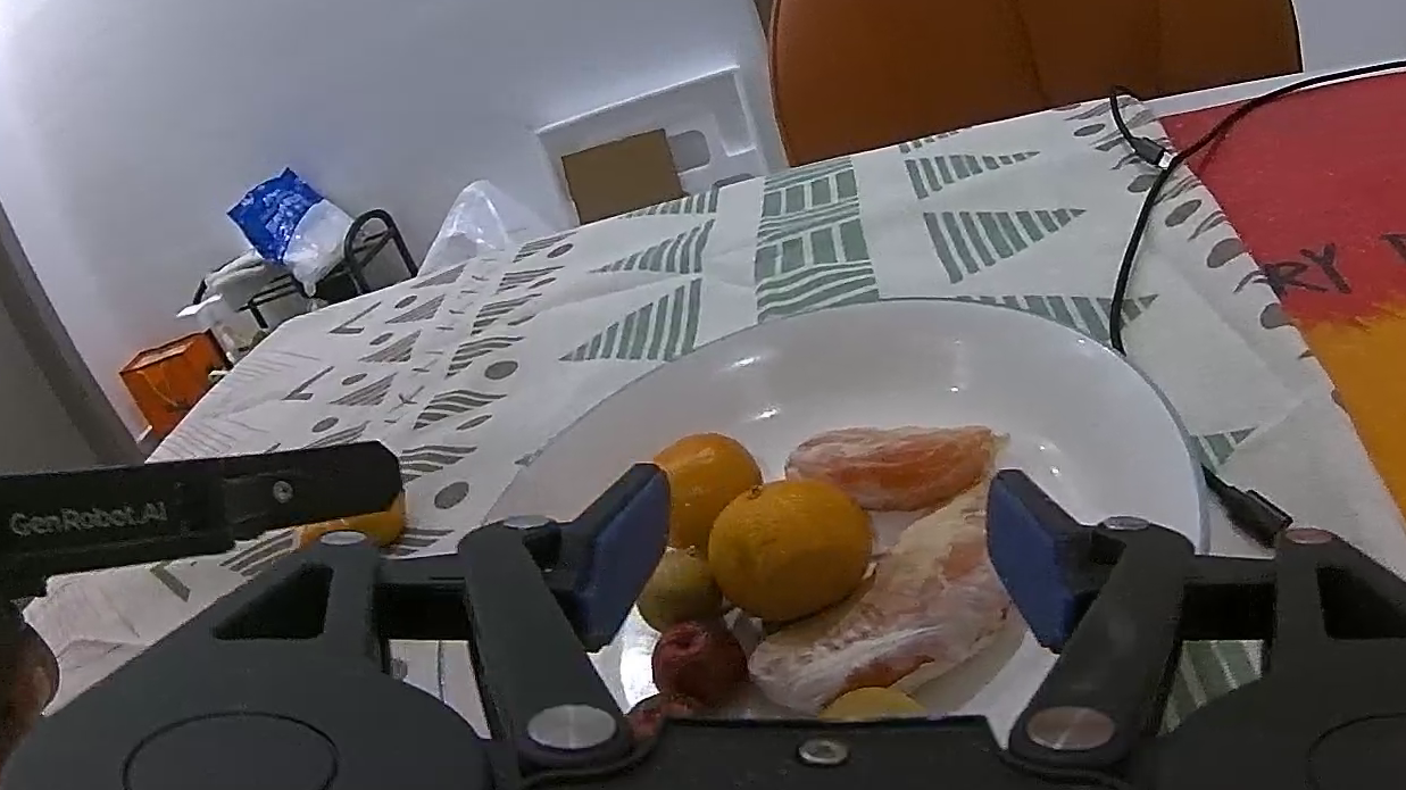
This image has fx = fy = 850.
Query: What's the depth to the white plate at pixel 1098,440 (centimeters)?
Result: About 22.2 cm
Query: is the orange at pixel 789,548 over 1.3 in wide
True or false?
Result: True
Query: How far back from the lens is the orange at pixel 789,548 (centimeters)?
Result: About 20.9 cm
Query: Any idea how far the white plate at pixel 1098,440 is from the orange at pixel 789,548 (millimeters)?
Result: About 88 mm
